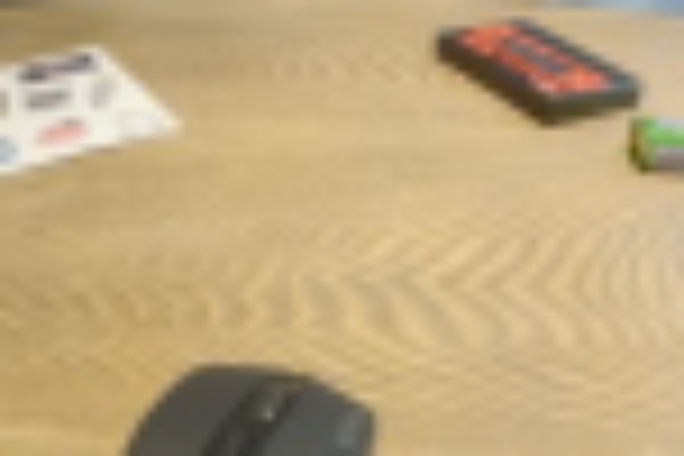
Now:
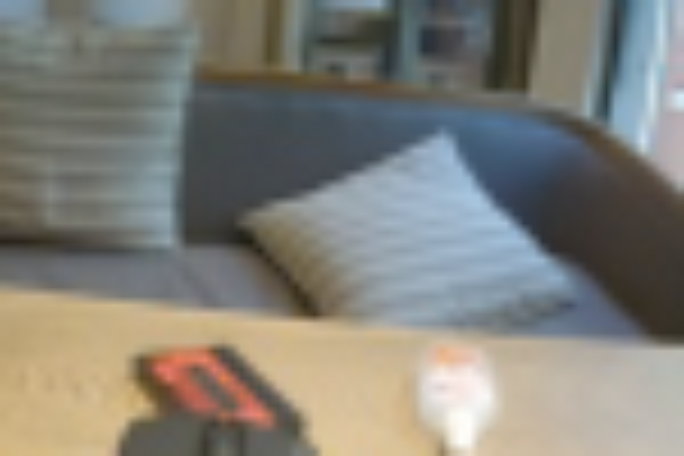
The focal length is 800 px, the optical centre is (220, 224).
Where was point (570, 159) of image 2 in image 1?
out of view
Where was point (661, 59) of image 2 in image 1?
out of view
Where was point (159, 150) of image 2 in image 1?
out of view
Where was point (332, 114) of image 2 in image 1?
out of view
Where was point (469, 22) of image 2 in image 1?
out of view
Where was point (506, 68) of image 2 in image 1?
out of view
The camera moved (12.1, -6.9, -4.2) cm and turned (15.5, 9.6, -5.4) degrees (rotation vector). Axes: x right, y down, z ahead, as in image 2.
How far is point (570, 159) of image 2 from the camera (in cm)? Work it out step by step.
Same point in image 1: out of view, so can't triangulate
Depth by eye ≈ 156.7 cm
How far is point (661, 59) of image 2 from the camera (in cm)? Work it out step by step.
Same point in image 1: out of view, so can't triangulate
Depth by eye ≈ 200.3 cm
